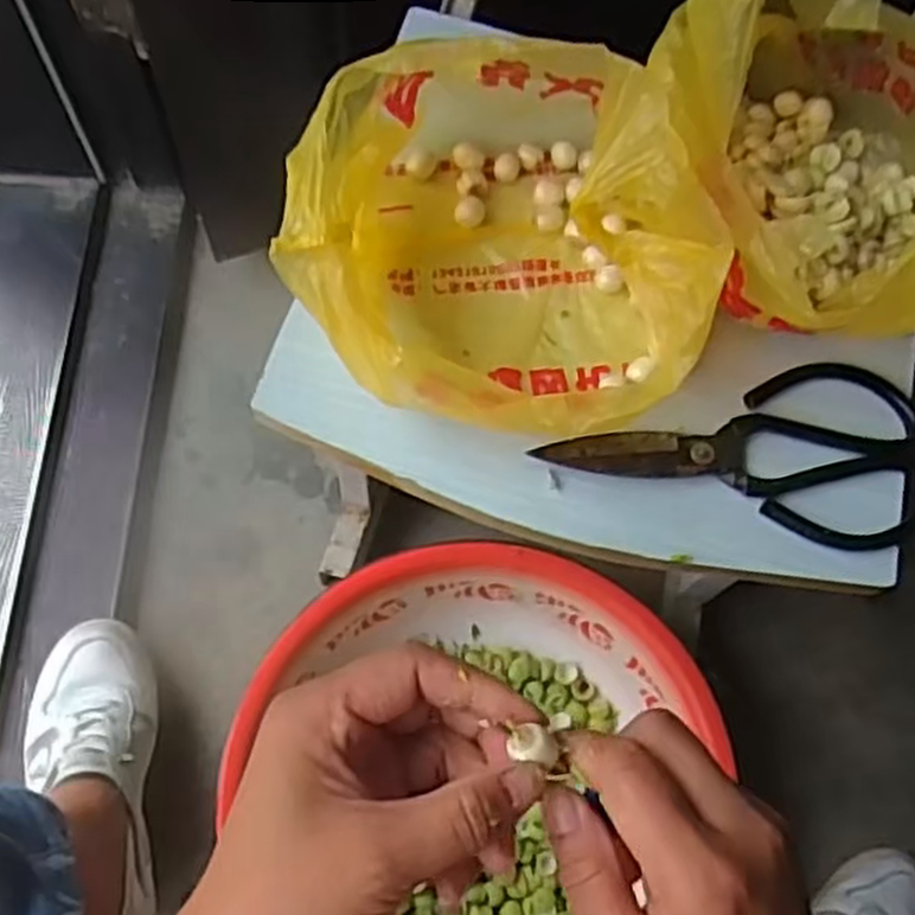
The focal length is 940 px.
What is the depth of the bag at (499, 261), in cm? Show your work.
Endpoints: (270, 244), (732, 241)
Real span ≈ 22.6 cm
Span in pixels = √((732 - 270)² + (244 - 241)²) = 462 px
Depth = focal length · real span / span in pixels = 940 · 22.6 / 462 = 46.0 cm
